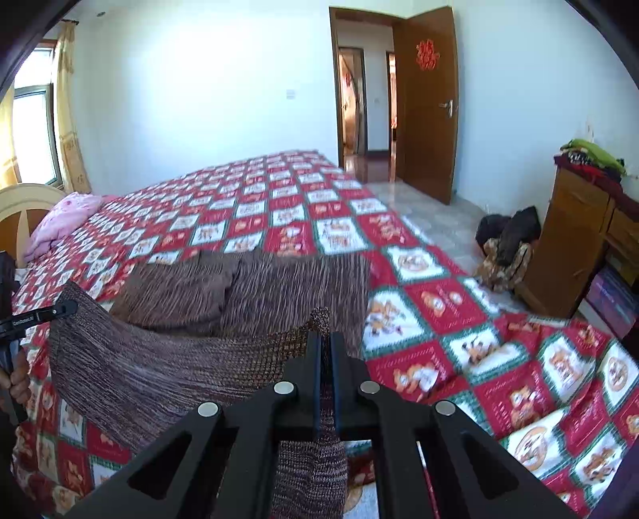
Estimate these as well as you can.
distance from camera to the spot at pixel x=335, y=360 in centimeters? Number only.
9.3
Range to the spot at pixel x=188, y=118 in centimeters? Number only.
166.3
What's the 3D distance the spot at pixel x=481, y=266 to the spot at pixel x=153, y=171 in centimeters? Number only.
277.7
